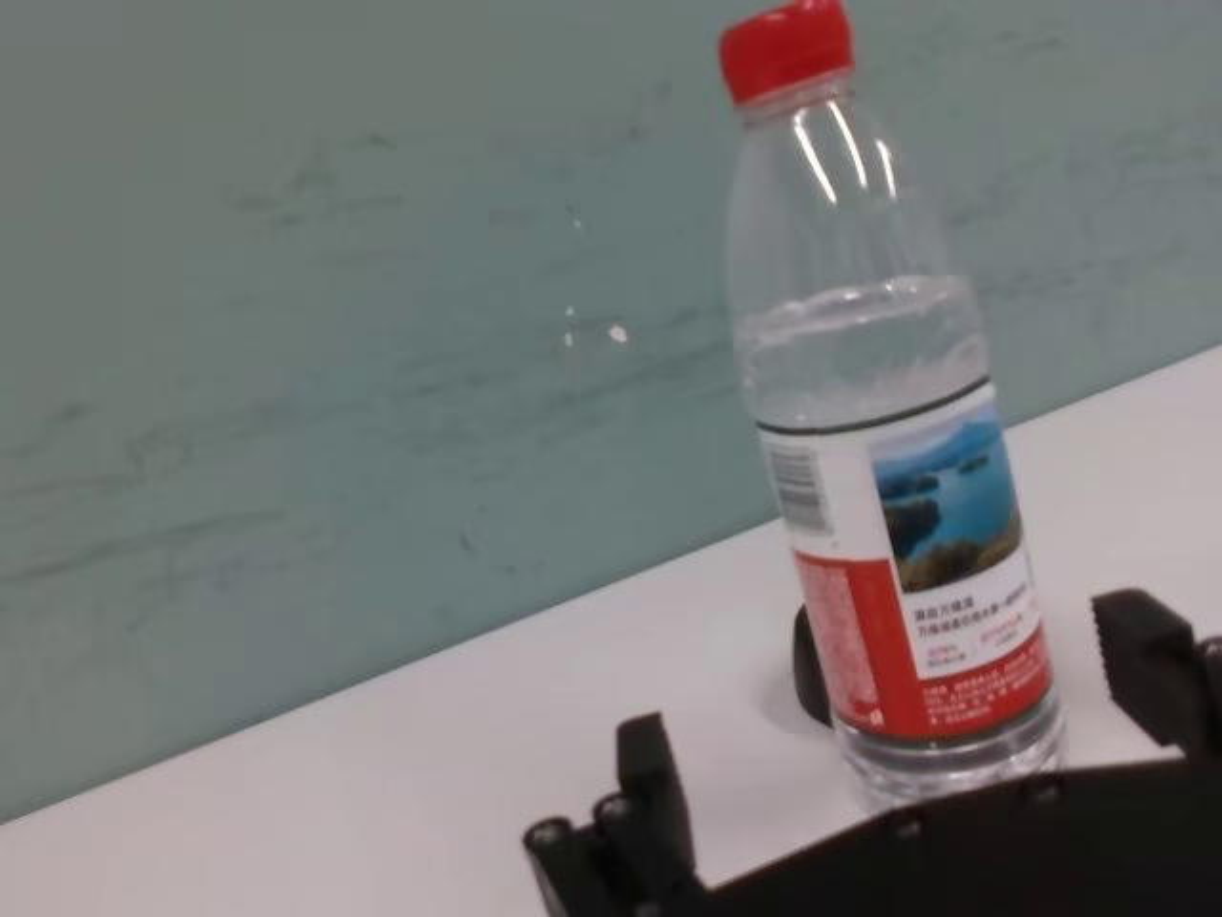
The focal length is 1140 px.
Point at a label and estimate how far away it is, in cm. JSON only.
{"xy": [902, 516], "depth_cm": 28.8}
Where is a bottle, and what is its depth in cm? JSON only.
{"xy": [860, 333], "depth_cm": 27.9}
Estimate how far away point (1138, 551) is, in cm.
47.4
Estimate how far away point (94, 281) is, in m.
0.489
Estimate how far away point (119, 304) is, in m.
0.494
